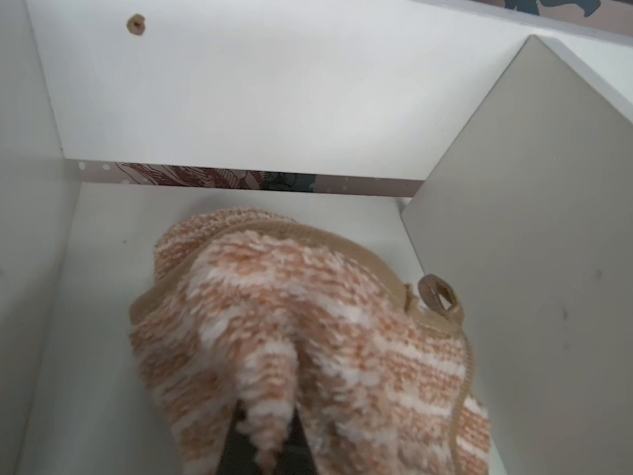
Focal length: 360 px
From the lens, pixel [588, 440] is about 13.3 cm away.
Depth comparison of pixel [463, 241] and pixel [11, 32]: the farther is pixel [463, 241].
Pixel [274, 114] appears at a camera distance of 14.5 cm.
